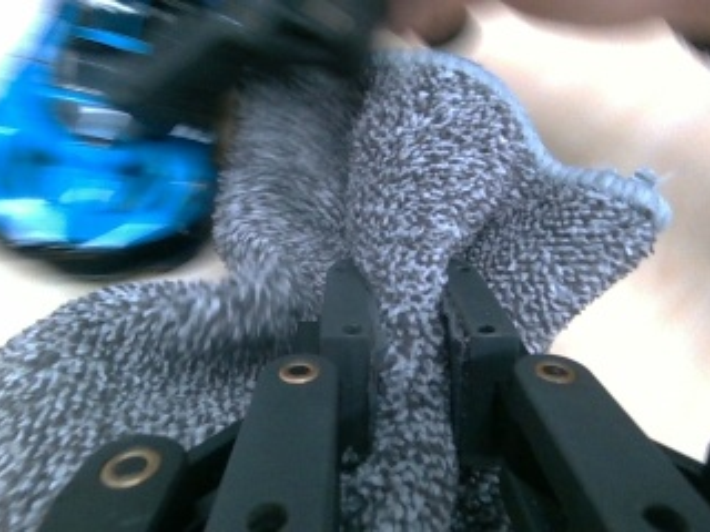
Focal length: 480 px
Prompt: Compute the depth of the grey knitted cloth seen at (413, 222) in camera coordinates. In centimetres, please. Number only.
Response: 9.3

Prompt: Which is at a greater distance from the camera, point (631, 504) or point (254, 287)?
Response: point (254, 287)

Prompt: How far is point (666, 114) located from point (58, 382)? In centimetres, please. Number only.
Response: 32.6

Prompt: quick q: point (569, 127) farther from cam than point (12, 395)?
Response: yes

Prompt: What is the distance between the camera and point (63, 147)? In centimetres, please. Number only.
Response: 13.9

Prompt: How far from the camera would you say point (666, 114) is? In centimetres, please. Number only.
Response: 28.2

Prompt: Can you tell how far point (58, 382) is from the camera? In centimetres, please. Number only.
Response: 8.6

